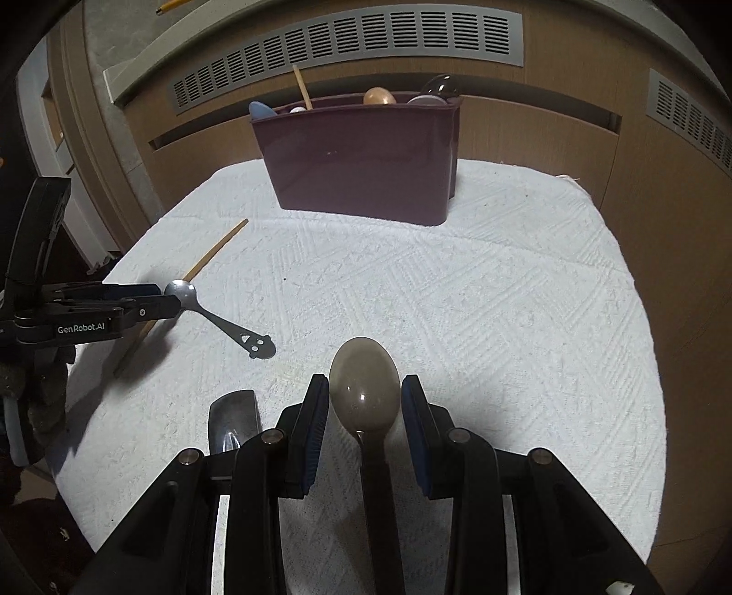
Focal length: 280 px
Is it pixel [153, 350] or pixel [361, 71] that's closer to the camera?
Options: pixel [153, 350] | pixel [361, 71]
pixel [153, 350]
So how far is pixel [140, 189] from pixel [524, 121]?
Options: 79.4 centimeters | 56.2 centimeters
79.4 centimeters
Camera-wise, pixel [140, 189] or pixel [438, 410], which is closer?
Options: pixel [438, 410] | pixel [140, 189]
pixel [438, 410]
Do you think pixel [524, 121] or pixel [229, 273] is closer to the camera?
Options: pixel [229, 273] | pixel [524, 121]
pixel [229, 273]
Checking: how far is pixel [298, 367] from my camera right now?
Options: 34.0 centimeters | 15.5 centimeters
15.5 centimeters
